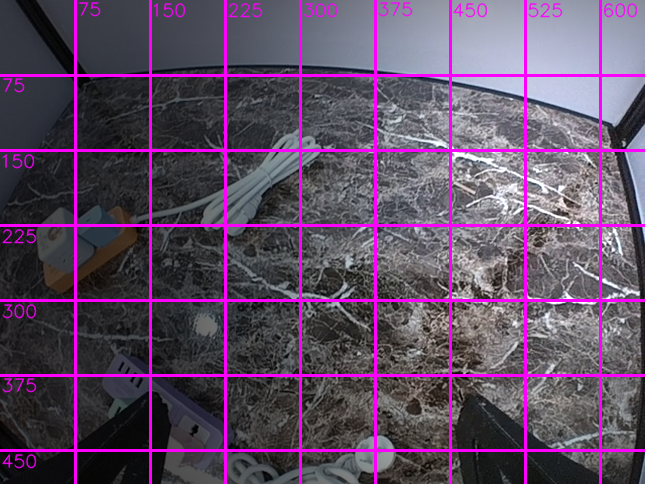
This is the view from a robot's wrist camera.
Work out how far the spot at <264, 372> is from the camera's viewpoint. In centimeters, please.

33.8

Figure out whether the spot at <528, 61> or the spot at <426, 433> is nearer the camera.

spot at <426, 433>

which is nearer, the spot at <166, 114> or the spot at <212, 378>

spot at <212, 378>

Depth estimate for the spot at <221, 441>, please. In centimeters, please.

28.4

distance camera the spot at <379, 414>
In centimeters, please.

30.5

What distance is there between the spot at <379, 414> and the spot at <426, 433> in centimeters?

5.2

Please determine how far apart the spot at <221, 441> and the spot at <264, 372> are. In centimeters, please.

8.5

